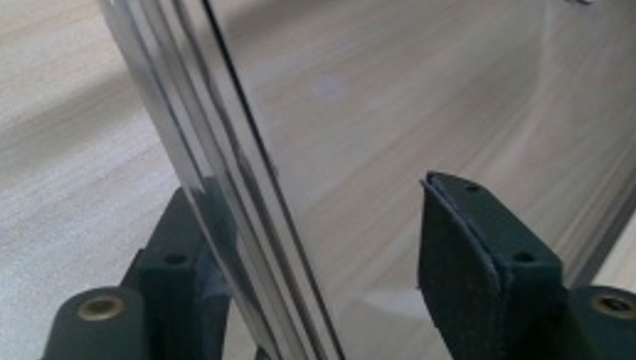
Question: Distance of the point at 629,156 from the lens (cm)? Just the number.
Answer: 23.6

Question: Compare the point at 82,65 with the point at 188,247: which one is closer to the camera?
Answer: point at 188,247

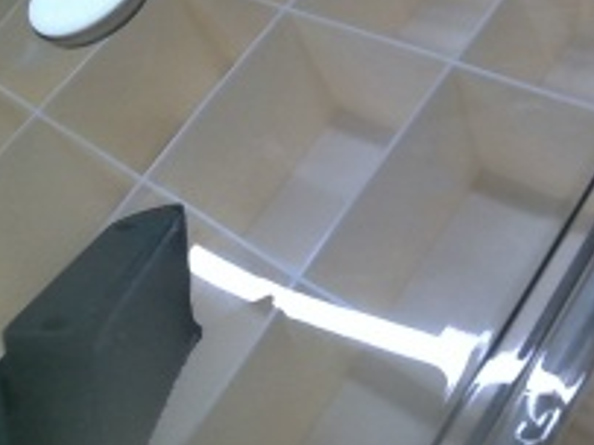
Question: Distance of the point at 314,361 from the lens (cm)? Just the number.
Answer: 15.2

Question: Compare the point at 4,1 with the point at 232,89: which one is closer to the camera?
Answer: point at 232,89

